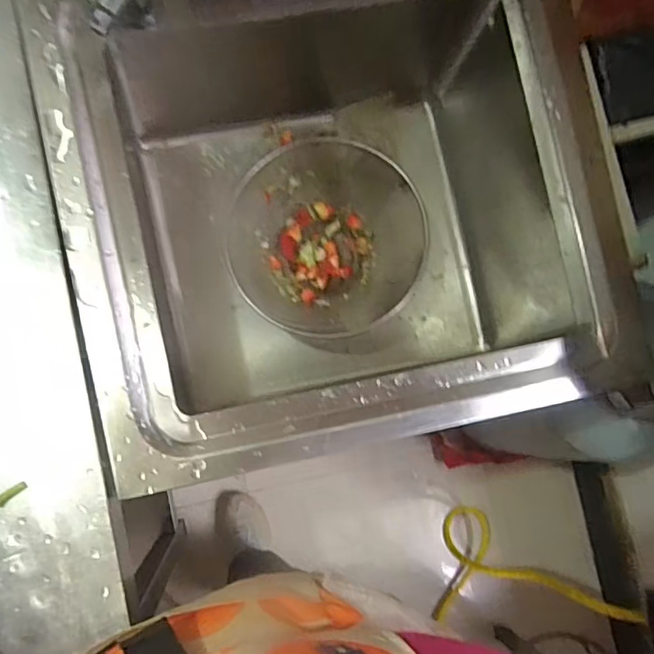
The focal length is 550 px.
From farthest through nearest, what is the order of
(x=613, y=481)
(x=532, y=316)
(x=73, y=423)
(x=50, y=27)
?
(x=613, y=481), (x=532, y=316), (x=50, y=27), (x=73, y=423)

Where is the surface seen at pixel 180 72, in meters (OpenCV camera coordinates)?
(-0.218, -0.369, 0.842)

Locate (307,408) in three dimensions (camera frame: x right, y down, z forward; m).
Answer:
(-0.022, 0.087, 0.571)

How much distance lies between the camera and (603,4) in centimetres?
66.7

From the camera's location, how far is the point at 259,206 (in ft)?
2.554

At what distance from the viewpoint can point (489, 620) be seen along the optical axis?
1.299 m

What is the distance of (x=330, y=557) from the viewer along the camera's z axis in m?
1.313

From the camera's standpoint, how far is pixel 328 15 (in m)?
0.784

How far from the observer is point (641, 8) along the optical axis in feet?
2.231

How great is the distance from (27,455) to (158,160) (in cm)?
47.0

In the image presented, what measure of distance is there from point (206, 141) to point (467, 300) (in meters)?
0.443

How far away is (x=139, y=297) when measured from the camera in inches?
21.83

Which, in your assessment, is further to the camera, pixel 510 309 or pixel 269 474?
pixel 269 474

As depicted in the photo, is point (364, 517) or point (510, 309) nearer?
point (510, 309)

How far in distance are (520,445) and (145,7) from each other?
96.7 cm

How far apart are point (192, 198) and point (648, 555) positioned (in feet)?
4.004

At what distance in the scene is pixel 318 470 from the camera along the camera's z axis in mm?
1338

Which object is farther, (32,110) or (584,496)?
(584,496)

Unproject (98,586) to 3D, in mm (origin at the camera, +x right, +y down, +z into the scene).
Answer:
(-220, 248, 483)

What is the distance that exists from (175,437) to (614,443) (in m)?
0.818

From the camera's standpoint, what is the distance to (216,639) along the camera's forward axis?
1.042 ft

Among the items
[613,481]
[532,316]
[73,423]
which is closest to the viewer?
[73,423]

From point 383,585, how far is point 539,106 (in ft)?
3.676
